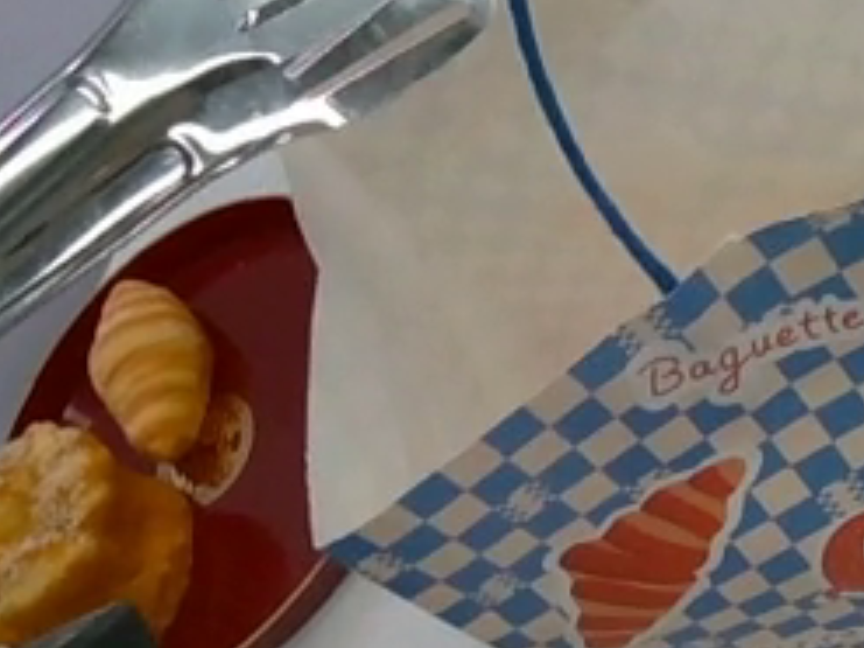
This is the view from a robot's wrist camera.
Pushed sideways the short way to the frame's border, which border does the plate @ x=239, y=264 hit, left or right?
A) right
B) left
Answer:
B)
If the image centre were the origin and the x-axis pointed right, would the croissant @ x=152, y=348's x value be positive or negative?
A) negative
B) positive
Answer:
A)
